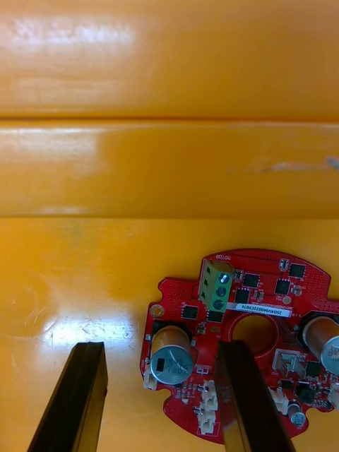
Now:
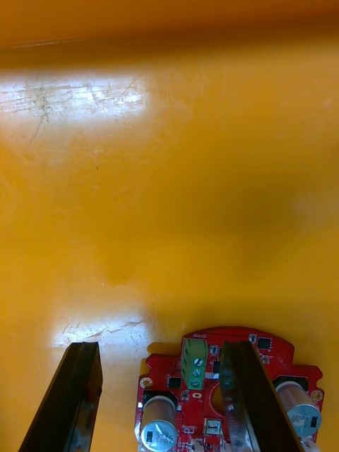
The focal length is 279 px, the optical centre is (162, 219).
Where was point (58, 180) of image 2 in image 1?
[82, 294]
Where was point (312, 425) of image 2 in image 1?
out of view
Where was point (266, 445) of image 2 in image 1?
on the gripper
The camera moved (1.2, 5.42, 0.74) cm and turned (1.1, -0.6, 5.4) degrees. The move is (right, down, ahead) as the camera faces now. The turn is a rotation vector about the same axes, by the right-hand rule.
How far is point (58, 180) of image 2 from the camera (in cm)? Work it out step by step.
Match in image 1: (82, 294)
Lens distortion: small
Corrected for the turn = (82, 294) rotated by (-1.1, 0.6, -5.4) degrees = (92, 307)
Shift in y = 307 − 180 = 127 px
Pixels from centre = 307 − 219 = 88 px
Depth = (focal length × move down − pixels from centre × move ahead) ÷ shift = (279 × 5.42 − 88 × 0.74) ÷ 127 = (1512.18 − 65.12) ÷ 127 = 1447.06 ÷ 127 = 11.4 cm
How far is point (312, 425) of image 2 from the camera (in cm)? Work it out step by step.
Match in image 1: out of view, so can't triangulate
Estimated depth ≈ 12.5 cm
